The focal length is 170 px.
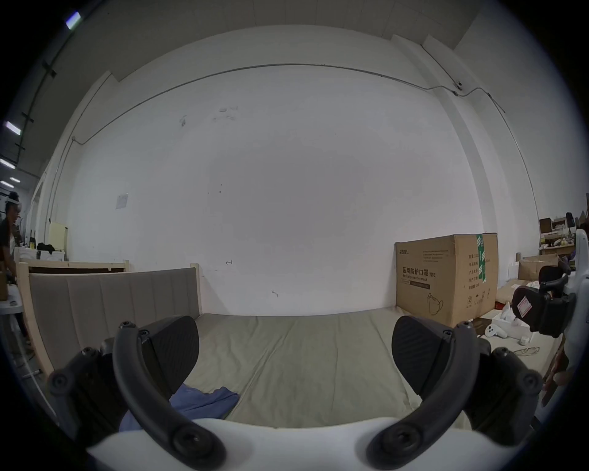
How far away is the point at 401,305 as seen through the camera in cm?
107.6

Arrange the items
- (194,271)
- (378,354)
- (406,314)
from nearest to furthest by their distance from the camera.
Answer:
(378,354), (406,314), (194,271)

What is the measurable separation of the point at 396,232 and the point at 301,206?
2.529 ft

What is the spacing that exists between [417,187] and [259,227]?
1.39 m

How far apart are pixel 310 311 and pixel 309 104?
1.79m

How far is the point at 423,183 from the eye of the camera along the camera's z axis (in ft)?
4.16

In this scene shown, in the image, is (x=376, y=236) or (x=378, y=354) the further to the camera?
(x=376, y=236)

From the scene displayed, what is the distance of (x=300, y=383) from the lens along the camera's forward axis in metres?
0.43

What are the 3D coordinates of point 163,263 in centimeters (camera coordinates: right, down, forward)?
(-111.0, 23.1, 119.0)

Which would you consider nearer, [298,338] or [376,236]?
[298,338]

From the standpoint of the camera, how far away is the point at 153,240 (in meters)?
1.21

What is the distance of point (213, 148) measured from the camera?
4.261ft

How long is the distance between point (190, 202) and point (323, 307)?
131.4 cm

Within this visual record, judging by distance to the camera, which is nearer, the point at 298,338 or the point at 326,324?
the point at 298,338

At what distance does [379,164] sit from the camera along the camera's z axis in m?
1.28

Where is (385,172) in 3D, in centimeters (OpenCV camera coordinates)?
(76.1, -53.8, 127.6)

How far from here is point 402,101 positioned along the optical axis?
1.38 meters

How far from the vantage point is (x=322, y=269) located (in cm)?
119.6

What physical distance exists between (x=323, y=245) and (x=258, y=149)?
0.93 meters

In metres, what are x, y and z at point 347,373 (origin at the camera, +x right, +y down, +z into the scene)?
(0.185, 0.477, 0.468)

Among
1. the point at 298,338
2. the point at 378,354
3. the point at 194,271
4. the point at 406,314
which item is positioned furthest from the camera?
the point at 194,271

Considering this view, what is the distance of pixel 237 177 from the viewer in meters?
1.27

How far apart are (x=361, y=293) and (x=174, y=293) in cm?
124.6
